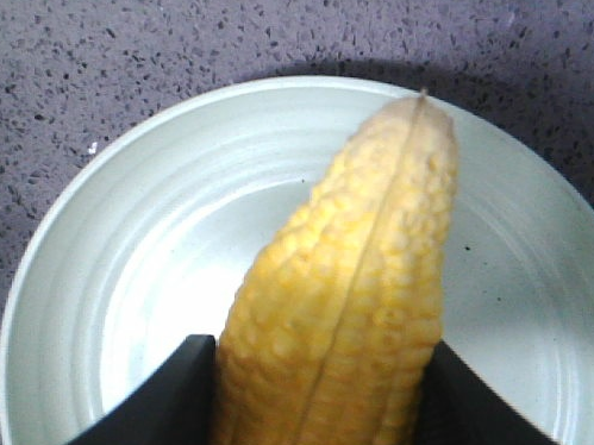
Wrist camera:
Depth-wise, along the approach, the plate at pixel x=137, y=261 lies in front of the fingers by 7.6 cm.
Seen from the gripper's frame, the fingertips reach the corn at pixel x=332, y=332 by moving 0.3 cm right, 2.1 cm up and 1.8 cm back.
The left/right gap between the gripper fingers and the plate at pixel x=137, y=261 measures 5.7 cm left.
